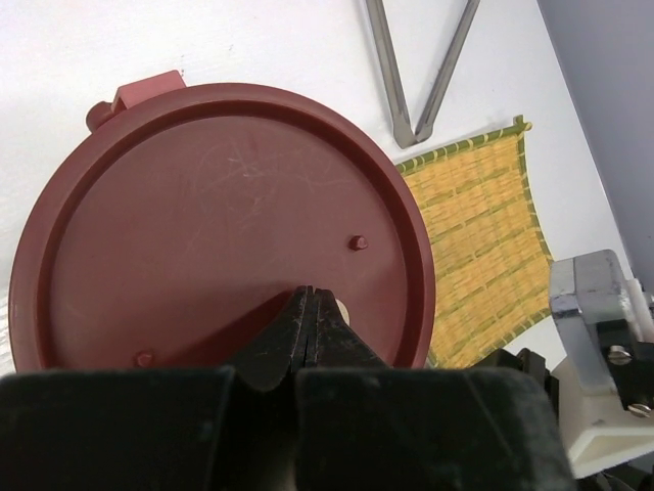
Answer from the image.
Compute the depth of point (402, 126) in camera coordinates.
0.361 meters.
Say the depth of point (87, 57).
0.258 meters.
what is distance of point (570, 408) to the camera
0.150 meters.
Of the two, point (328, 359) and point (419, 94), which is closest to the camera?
Point (328, 359).
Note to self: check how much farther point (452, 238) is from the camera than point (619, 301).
0.266 meters.
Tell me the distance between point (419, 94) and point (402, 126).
0.050 meters.
